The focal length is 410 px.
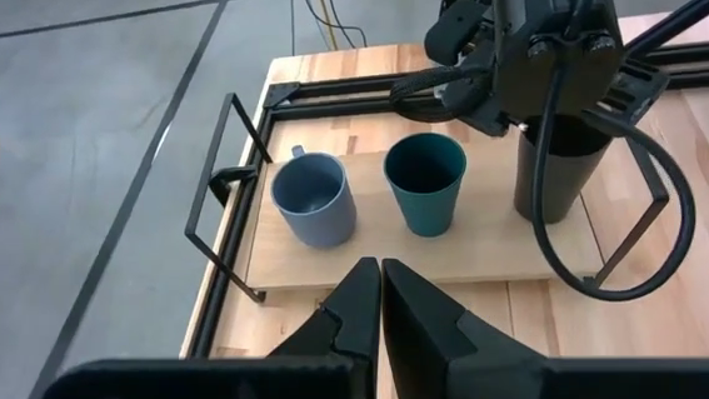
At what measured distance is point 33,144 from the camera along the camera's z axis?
2319 millimetres

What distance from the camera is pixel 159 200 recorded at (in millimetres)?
1869

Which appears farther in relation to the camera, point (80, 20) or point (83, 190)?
point (80, 20)

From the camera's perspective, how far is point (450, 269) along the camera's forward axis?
45.9 cm

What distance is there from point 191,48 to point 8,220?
1450mm

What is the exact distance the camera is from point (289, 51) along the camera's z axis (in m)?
2.394

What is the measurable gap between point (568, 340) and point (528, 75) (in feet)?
1.079

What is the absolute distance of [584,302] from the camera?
450 millimetres

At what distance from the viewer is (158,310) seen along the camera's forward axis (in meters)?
1.526

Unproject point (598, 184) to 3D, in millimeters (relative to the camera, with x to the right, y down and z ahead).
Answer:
(316, -19, 532)

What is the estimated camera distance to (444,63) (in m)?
0.367

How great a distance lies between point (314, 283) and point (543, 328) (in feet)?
0.850

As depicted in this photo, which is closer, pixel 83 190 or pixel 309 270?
pixel 309 270

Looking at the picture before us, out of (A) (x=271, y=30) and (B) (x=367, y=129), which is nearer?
(B) (x=367, y=129)

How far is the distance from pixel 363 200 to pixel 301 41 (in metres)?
2.147

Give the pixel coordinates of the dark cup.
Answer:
(554, 166)

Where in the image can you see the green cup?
[425, 183]

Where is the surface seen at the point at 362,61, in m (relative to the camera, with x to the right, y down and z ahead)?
(0.013, -0.263, 0.778)

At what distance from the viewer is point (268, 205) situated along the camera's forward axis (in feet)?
1.837
